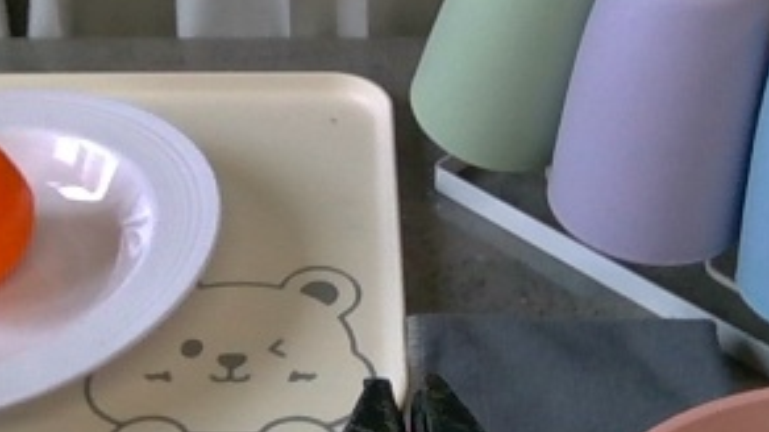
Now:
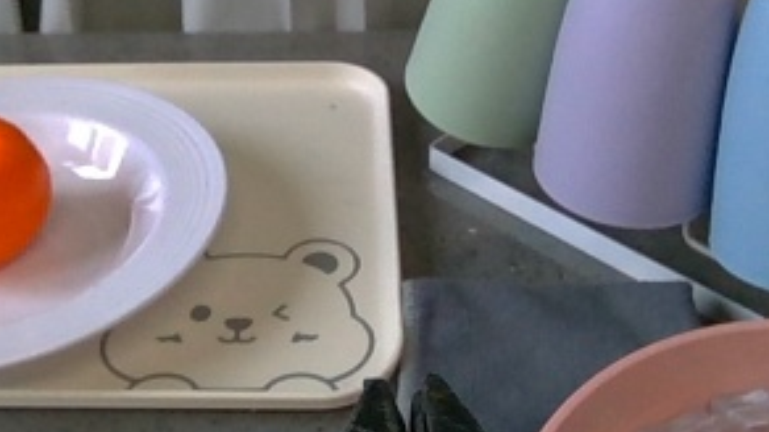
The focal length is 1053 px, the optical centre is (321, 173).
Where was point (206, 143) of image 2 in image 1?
[198, 163]
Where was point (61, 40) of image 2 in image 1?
[50, 46]
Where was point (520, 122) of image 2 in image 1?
[533, 145]
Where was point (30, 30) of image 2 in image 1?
[17, 35]
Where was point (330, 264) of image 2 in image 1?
[330, 294]
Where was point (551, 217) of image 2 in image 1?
[565, 245]
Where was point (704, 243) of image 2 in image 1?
[729, 278]
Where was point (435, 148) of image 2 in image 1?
[441, 168]
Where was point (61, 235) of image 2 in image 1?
[46, 262]
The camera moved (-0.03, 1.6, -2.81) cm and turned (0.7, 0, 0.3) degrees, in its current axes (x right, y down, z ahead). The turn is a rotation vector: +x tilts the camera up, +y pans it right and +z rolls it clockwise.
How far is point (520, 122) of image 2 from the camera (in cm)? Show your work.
Same point in image 1: (533, 145)
Lens distortion: small
Corrected for the turn = (533, 145) rotated by (-0.7, 0, -0.3) degrees = (533, 157)
Disparity in y = 157 - 122 = 35 px
Pixels from centre = 157 - 173 = -16 px
Depth = (focal length · move down - pixels from centre · move ahead) / disparity = (1053 · 1.6 - (-16) · (-2.81)) / 35 = (1684.8 - 44.96) / 35 = 1639.84 / 35 = 46.9 cm
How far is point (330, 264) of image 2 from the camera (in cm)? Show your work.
Same point in image 1: (330, 294)
Lens distortion: small
Corrected for the turn = (330, 294) rotated by (-0.7, 0, -0.3) degrees = (331, 307)
Disparity in y = 307 - 264 = 43 px
Pixels from centre = 307 - 173 = 134 px
Depth = (focal length · move down - pixels from centre · move ahead) / disparity = (1053 · 1.6 - 134 · (-2.81)) / 43 = (1684.8 - (-376.54)) / 43 = 2061.34 / 43 = 47.9 cm
